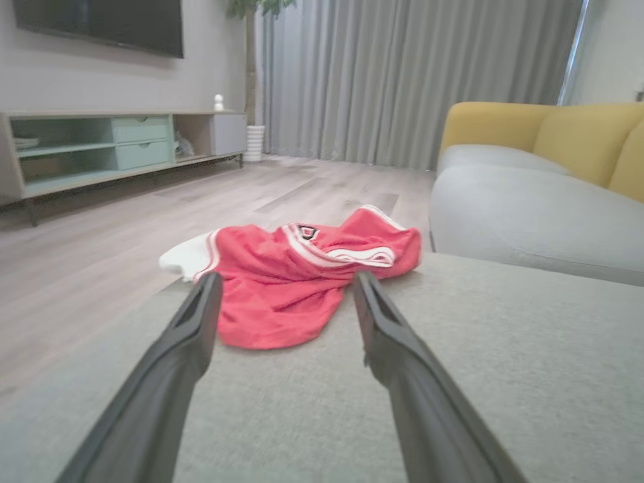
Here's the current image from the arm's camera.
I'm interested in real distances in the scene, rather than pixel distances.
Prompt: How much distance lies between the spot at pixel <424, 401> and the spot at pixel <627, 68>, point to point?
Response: Roughly 2.96 m

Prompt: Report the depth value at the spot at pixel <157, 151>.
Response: Roughly 2.03 m

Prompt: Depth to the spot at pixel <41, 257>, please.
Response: Roughly 1.13 m

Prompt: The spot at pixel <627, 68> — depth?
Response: Roughly 2.12 m

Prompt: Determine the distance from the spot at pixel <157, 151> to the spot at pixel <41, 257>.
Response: Roughly 1.10 m

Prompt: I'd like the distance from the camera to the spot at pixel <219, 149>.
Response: Roughly 2.65 m

